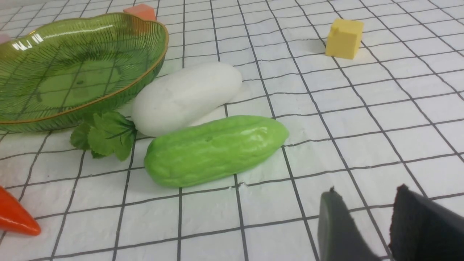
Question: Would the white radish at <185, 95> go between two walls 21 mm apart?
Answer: Nope

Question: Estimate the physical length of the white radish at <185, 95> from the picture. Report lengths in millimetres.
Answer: 126 mm

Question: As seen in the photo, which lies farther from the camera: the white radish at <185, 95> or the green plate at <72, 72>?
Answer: The green plate

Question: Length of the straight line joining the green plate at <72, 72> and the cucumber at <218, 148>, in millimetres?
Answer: 296 mm

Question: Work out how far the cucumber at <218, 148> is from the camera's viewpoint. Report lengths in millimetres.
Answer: 261 mm

